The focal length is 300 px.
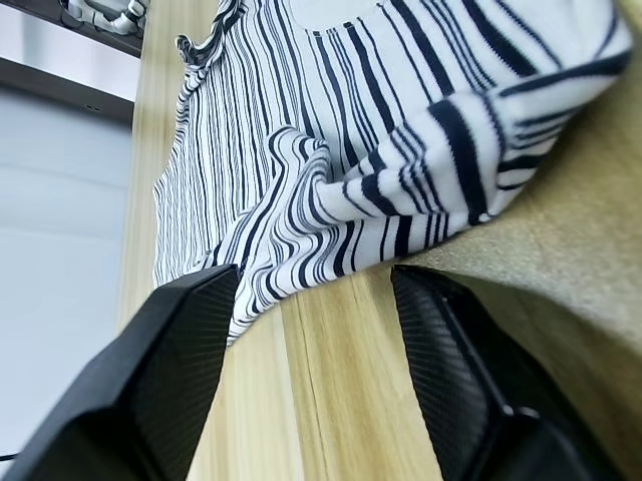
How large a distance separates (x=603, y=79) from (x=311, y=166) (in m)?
0.087

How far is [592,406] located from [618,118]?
0.065 metres

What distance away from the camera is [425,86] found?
9.5 centimetres

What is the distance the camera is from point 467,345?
0.058 meters

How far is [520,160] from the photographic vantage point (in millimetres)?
70

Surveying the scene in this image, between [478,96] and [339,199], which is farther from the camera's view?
[339,199]

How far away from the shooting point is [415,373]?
81 mm

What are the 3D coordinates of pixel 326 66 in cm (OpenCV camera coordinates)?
(0.2, -8.6, 13.7)

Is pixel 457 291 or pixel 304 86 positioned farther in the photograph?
pixel 304 86

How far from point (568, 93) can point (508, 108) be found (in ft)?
0.038

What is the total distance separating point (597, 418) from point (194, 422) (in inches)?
3.53

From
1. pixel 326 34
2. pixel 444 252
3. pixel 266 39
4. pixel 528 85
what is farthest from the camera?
pixel 266 39

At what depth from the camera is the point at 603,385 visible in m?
0.065

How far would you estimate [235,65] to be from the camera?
23.4 cm

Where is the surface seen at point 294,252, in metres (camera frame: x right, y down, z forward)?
(-0.013, -0.003, 0.140)

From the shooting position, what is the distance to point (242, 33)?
0.750 ft

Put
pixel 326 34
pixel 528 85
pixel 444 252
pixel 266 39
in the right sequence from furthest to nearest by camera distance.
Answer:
pixel 266 39, pixel 326 34, pixel 444 252, pixel 528 85

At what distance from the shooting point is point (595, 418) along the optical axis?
6.6 centimetres

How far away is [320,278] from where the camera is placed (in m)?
0.127

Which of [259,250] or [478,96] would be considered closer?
[478,96]

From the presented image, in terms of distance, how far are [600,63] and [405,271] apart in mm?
60

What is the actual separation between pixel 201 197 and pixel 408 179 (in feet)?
0.742

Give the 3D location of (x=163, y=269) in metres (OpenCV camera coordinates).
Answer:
(-0.172, 0.012, 0.328)
